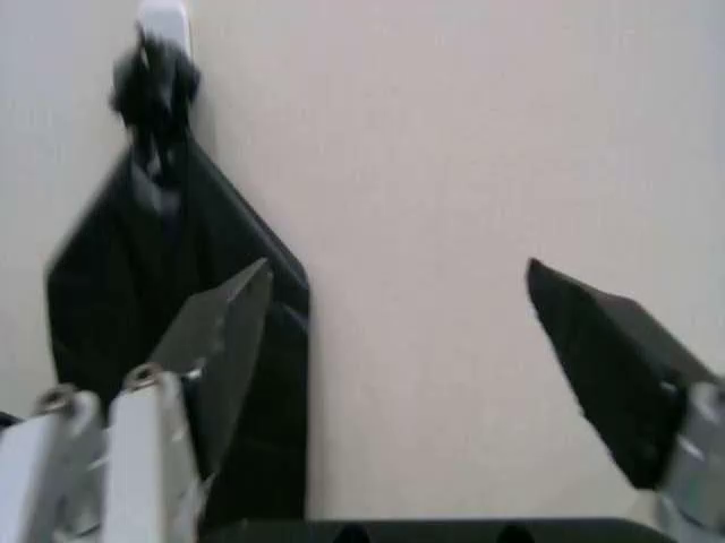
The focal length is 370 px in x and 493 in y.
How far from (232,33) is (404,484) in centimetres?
37.6

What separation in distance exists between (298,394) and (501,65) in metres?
0.29

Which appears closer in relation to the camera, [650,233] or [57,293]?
[650,233]

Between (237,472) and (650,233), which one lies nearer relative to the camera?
(650,233)

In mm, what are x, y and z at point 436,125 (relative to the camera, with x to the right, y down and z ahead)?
(69, -97, 324)

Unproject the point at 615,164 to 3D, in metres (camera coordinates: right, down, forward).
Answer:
(0.213, -0.067, 0.303)

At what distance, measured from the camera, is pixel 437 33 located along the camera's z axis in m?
0.31

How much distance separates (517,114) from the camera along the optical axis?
1.018ft

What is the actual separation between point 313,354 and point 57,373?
0.30 m

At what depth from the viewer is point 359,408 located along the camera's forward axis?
381 mm

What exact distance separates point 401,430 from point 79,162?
0.41 m

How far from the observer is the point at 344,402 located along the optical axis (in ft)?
1.26

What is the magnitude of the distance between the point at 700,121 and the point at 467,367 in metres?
0.24

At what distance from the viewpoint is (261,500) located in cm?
39.3

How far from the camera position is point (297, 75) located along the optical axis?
0.34 metres

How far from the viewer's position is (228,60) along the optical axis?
34.8cm

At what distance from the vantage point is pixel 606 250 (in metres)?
0.32

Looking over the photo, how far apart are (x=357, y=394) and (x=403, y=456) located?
0.07 meters

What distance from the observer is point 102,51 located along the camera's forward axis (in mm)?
369

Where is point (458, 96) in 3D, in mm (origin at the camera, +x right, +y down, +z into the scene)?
(86, -114, 316)
